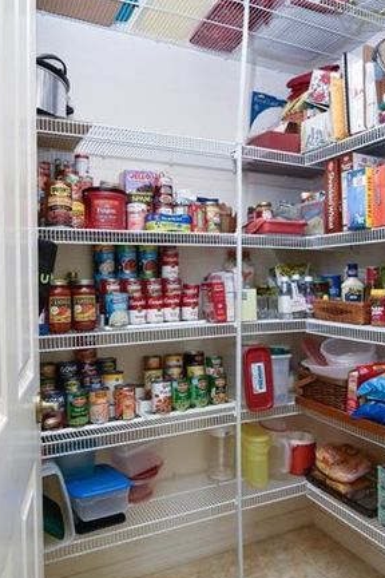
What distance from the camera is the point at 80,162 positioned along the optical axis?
1.49 meters

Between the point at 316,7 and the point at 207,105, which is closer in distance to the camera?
the point at 316,7

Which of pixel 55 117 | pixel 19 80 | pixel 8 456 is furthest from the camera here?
pixel 55 117

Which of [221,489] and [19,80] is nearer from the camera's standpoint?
[19,80]

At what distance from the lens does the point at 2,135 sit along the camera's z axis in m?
0.57

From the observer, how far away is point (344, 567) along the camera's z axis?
1.79 metres

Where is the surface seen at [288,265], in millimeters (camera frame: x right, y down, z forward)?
(456, -112, 1899)

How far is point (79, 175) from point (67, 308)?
1.60 ft

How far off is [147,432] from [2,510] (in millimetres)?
1032

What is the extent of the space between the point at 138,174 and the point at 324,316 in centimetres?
96

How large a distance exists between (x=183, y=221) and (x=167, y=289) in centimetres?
28

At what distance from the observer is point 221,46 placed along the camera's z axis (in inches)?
72.2

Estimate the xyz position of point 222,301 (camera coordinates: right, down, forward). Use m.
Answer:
(0.13, 0.05, 1.67)

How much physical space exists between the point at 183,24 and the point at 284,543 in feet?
7.94

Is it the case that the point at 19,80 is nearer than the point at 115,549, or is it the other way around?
the point at 19,80

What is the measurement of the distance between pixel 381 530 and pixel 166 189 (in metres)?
1.48

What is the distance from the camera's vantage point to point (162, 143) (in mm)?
1680

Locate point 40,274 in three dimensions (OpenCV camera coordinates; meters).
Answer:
(-0.49, -0.05, 1.31)

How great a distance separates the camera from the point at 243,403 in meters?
1.73

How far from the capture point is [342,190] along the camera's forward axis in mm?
1569

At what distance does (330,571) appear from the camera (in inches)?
69.6

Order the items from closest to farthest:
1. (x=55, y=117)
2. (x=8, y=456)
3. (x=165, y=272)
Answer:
(x=8, y=456), (x=55, y=117), (x=165, y=272)

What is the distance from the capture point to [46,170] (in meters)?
1.45
